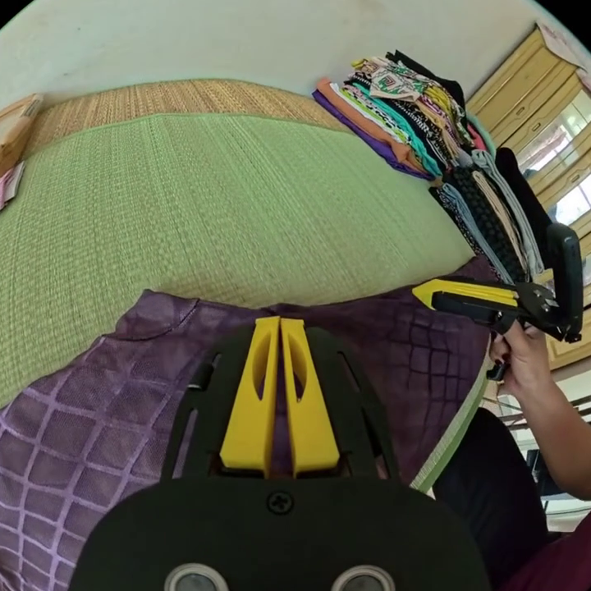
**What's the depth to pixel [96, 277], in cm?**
23.2

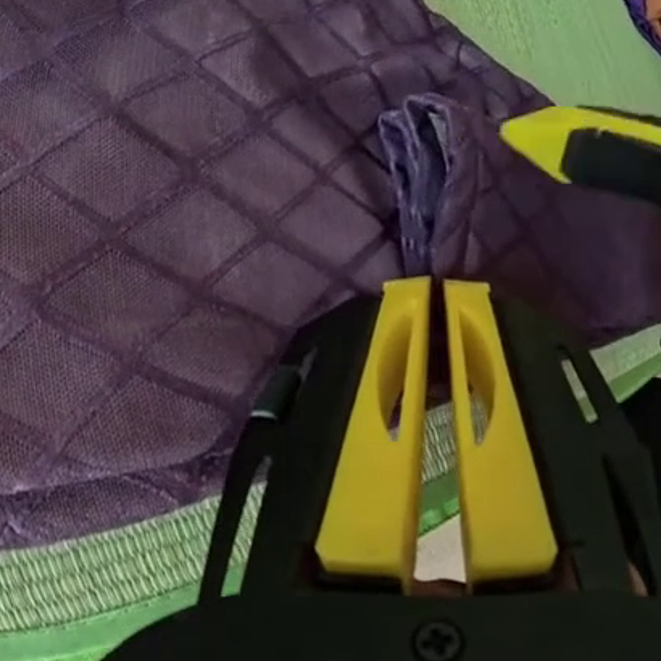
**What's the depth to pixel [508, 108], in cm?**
34.1

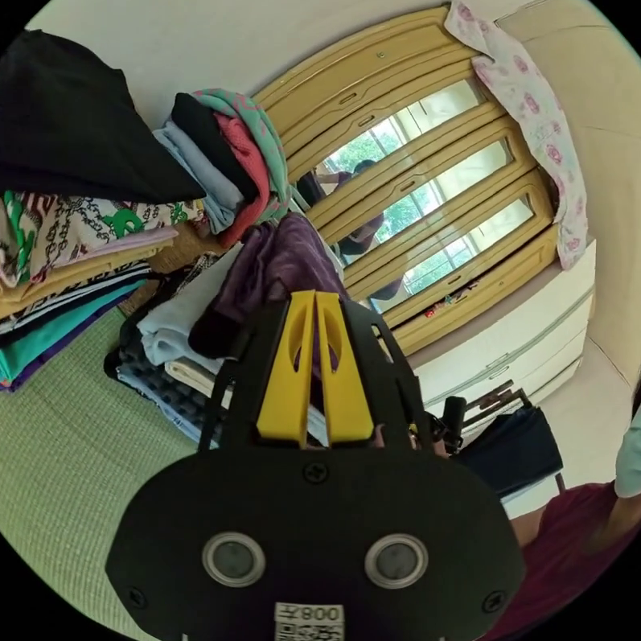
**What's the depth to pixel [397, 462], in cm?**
5.2

